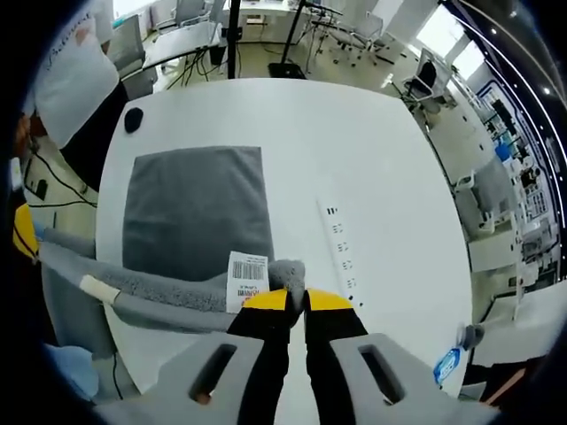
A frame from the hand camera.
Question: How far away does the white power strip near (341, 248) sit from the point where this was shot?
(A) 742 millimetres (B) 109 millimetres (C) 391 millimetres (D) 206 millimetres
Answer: (C) 391 millimetres

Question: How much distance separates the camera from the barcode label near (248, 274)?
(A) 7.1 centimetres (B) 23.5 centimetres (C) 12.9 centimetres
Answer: (C) 12.9 centimetres

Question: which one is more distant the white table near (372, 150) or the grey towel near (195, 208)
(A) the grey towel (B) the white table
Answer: (B) the white table

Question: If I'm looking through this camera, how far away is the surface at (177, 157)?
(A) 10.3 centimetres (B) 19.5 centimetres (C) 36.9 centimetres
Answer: (C) 36.9 centimetres

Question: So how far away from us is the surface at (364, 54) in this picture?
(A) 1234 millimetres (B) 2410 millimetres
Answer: (B) 2410 millimetres

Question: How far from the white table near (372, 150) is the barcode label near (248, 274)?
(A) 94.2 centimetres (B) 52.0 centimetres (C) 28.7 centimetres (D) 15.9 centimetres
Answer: (B) 52.0 centimetres

